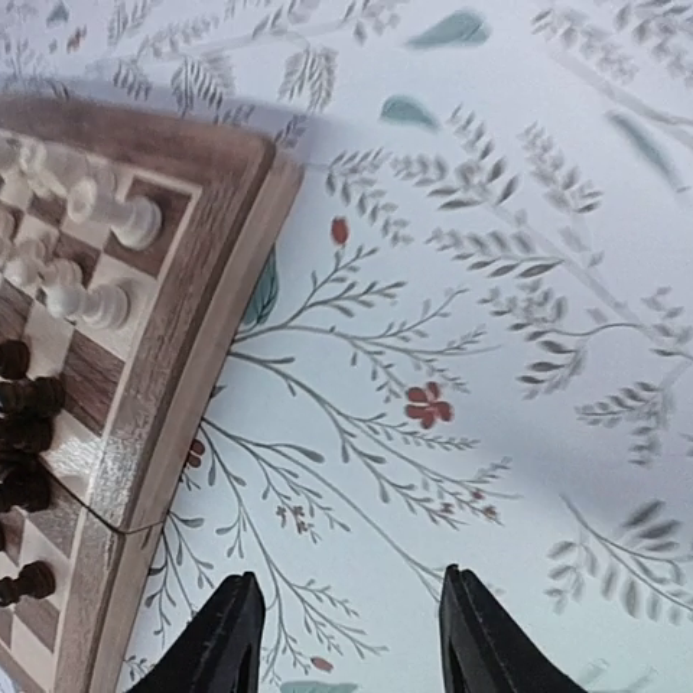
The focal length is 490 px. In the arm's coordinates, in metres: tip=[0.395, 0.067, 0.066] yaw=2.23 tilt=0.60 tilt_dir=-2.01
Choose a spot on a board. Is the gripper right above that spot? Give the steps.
Board: at (139, 381)
Spot straight below the gripper: (402, 522)
Error right in the image ~ -0.080 m
Error up in the image ~ 0.047 m
Image right, in the arm's axes = (cos(yaw), sin(yaw)) = (cos(2.23), sin(2.23)) = (-0.612, 0.790)
Image up, in the arm's axes = (-sin(yaw), cos(yaw)) = (-0.790, -0.612)
Move = error right * image right + error up * image up = -0.080 * (-0.612, 0.790) + 0.047 * (-0.790, -0.612) = (0.012, -0.092) m
New position = tip + move = (0.395, 0.067) + (0.012, -0.092) = (0.407, -0.025) m
Length of the move = sqrt(0.012**2 + (-0.092)**2) = 0.093 m
Lined up (within 0.02 m)? 0.093 >= 0.02, so no
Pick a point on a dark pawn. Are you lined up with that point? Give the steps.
Dark pawn: at (36, 583)
Spot straight below the gripper: (402, 522)
Error right in the image ~ -0.139 m
Error up in the image ~ -0.036 m
Image right, in the arm's axes = (cos(yaw), sin(yaw)) = (cos(2.23), sin(2.23)) = (-0.612, 0.790)
Image up, in the arm's axes = (-sin(yaw), cos(yaw)) = (-0.790, -0.612)
Move = error right * image right + error up * image up = -0.139 * (-0.612, 0.790) + (-0.036) * (-0.790, -0.612) = (0.114, -0.088) m
New position = tip + move = (0.395, 0.067) + (0.114, -0.088) = (0.509, -0.021) m
Length of the move = sqrt(0.114**2 + (-0.088)**2) = 0.144 m
Lined up (within 0.02 m)? 0.144 >= 0.02, so no
